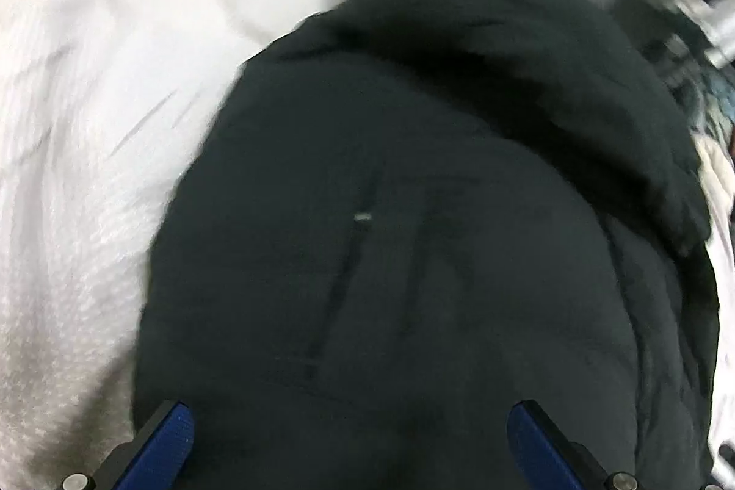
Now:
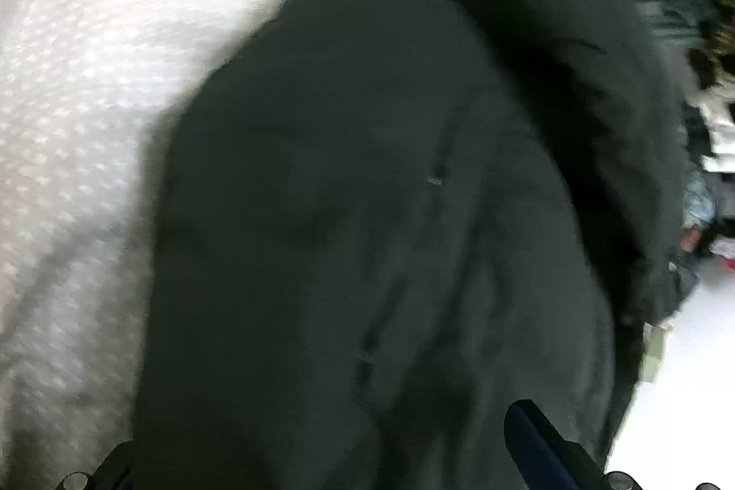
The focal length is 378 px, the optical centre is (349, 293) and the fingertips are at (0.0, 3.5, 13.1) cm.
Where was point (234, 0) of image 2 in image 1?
[181, 150]
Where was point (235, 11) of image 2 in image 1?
[185, 158]
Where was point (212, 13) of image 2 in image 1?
[169, 168]
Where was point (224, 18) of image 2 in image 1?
[179, 167]
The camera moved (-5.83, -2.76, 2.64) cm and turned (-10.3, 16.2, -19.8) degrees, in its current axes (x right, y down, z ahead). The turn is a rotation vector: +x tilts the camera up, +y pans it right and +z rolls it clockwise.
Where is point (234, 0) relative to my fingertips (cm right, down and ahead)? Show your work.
Same point in image 1: (181, 150)
Lens distortion: noticeable, but triangulation still works here
Corrected for the turn = (181, 150) rotated by (10.3, -16.2, 19.8) degrees = (98, -57)
Parallax in x = 98 - 234 = -136 px
Pixels from centre = 98 - 349 = -251 px
Depth = (focal length · move right - pixels from centre · move ahead) / parallax = (378 · (-5.83) - (-251) · 2.64) / (-136) = (-2203.74 - (-662.64)) / (-136) = -1541.1 / (-136) = 11.3 cm
Right of the camera ≈ -4.6 cm
Down from the camera ≈ -11.9 cm
Offset = (right, down, depth) - fingertips = (-4.6, -11.9, 11.3) - (0.0, 3.5, 13.1) = (-4.6, -15.4, -1.8) cm
Between the fingers? no
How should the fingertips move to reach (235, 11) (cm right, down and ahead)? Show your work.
Same point in image 1: (185, 158)
Lens distortion: noticeable, but triangulation still works here
Corrected for the turn = (185, 158) rotated by (10.3, -16.2, 19.8) degrees = (101, -44)
Parallax in x = 101 - 235 = -134 px
Pixels from centre = 101 - 349 = -248 px
Depth = (focal length · move right - pixels from centre · move ahead) / parallax = (378 · (-5.83) - (-248) · 2.64) / (-134) = (-2203.74 - (-654.72)) / (-134) = -1549.02 / (-134) = 11.6 cm
Right of the camera ≈ -4.6 cm
Down from the camera ≈ -11.4 cm
Offset = (right, down, depth) - fingertips = (-4.6, -11.4, 11.6) - (0.0, 3.5, 13.1) = (-4.6, -14.9, -1.5) cm
Between the fingers? no
